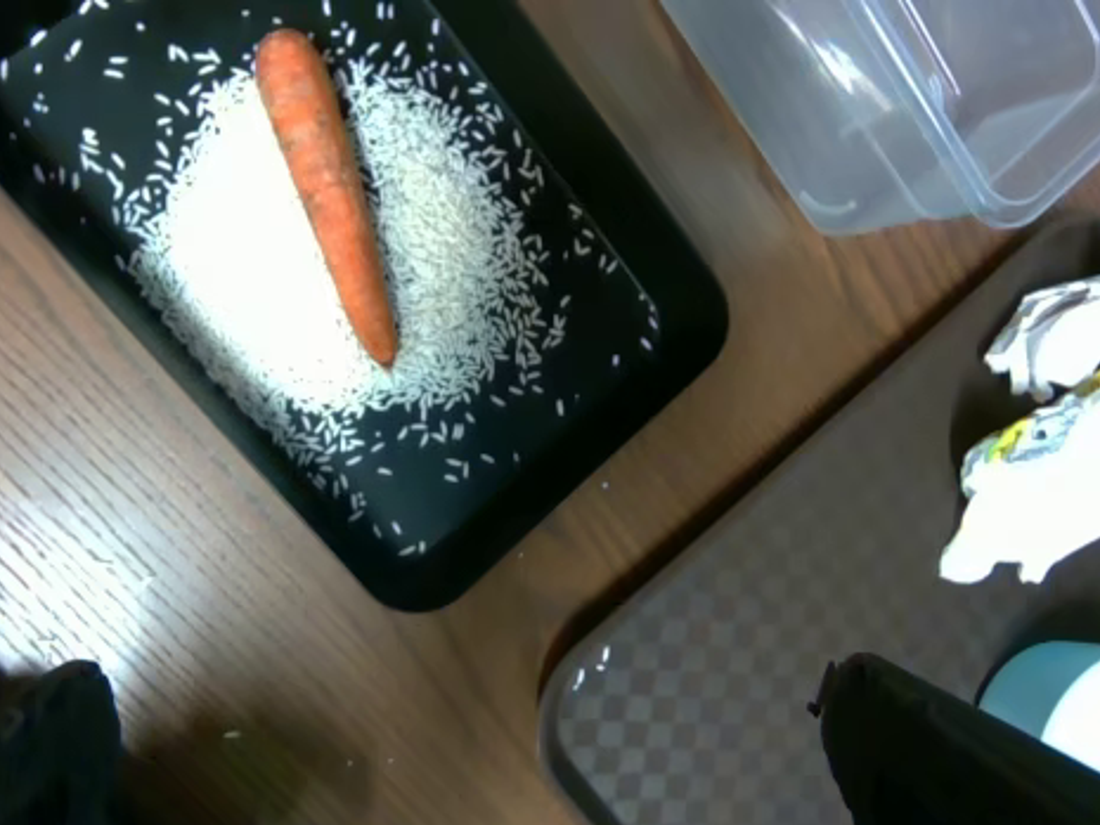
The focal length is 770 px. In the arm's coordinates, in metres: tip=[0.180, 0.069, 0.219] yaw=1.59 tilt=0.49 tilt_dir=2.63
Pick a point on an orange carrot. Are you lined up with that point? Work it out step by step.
Orange carrot: at (299, 95)
Going straight down, the gripper lands at: (318, 489)
Gap right in the picture ~ -0.010 m
Gap up in the picture ~ 0.148 m
Picture right, in the arm's axes = (cos(yaw), sin(yaw)) = (cos(1.59), sin(1.59)) = (-0.019, 1.000)
Picture up, in the arm's axes = (-sin(yaw), cos(yaw)) = (-1.000, -0.019)
Move = gap right * picture right + gap up * picture up = -0.010 * (-0.019, 1.000) + 0.148 * (-1.000, -0.019) = (-0.148, -0.013) m
New position = tip + move = (0.180, 0.069) + (-0.148, -0.013) = (0.032, 0.056) m
Length of the move = sqrt((-0.148)**2 + (-0.013)**2) = 0.149 m
Lined up (within 0.02 m)? 0.149 >= 0.02, so no
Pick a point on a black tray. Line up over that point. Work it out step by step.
Black tray: at (651, 299)
Going straight down, the gripper lands at: (318, 489)
Gap right in the picture ~ 0.146 m
Gap up in the picture ~ 0.083 m
Picture right, in the arm's axes = (cos(yaw), sin(yaw)) = (cos(1.59), sin(1.59)) = (-0.019, 1.000)
Picture up, in the arm's axes = (-sin(yaw), cos(yaw)) = (-1.000, -0.019)
Move = gap right * picture right + gap up * picture up = 0.146 * (-0.019, 1.000) + 0.083 * (-1.000, -0.019) = (-0.086, 0.144) m
New position = tip + move = (0.180, 0.069) + (-0.086, 0.144) = (0.094, 0.213) m
Length of the move = sqrt((-0.086)**2 + 0.144**2) = 0.168 m
Lined up already (within 0.02 m)? 0.168 >= 0.02, so no
